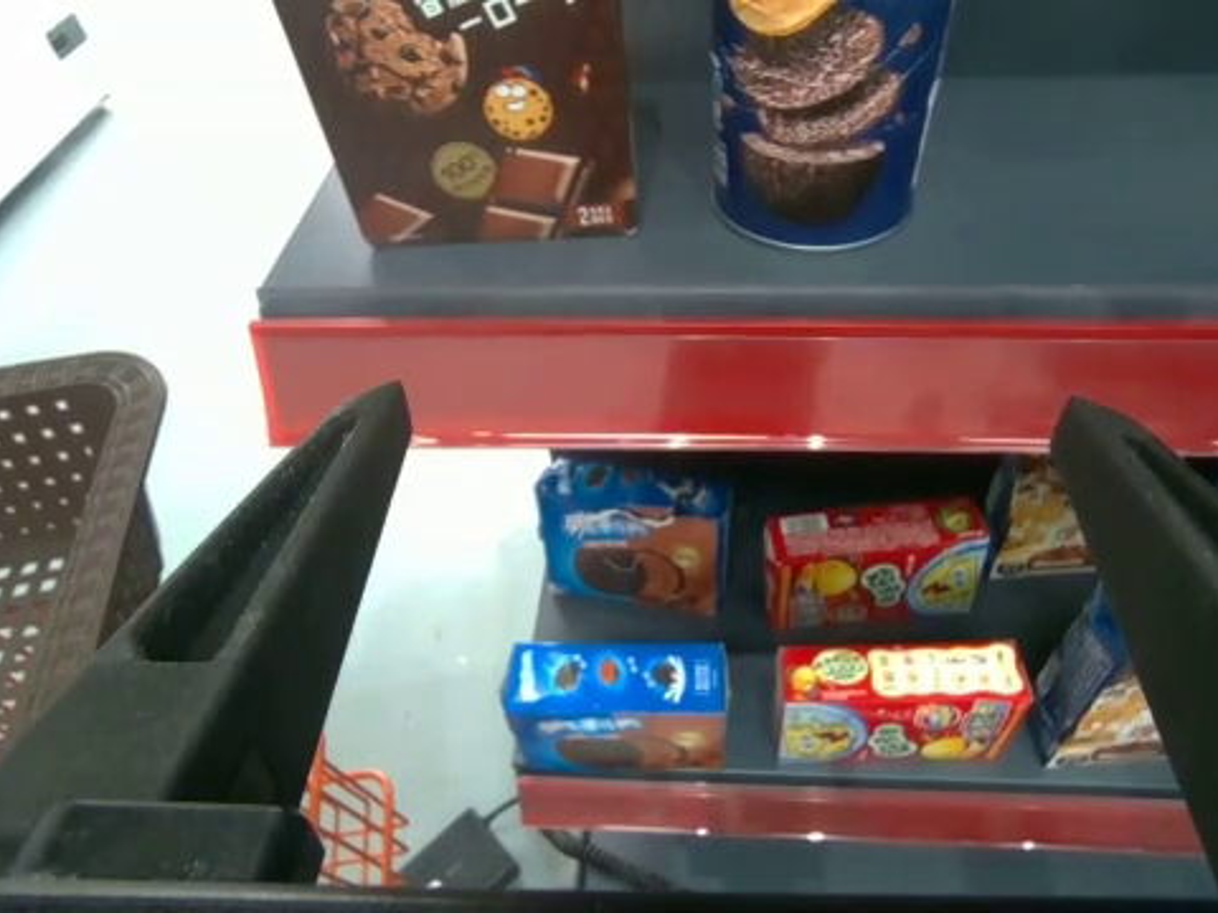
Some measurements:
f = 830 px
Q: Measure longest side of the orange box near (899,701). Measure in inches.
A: 5.6 inches
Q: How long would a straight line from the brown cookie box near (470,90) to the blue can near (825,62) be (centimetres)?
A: 9.1 centimetres
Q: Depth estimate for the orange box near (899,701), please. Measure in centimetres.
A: 46.5 centimetres
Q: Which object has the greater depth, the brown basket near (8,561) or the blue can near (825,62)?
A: The brown basket
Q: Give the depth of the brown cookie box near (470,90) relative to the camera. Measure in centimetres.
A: 21.7 centimetres
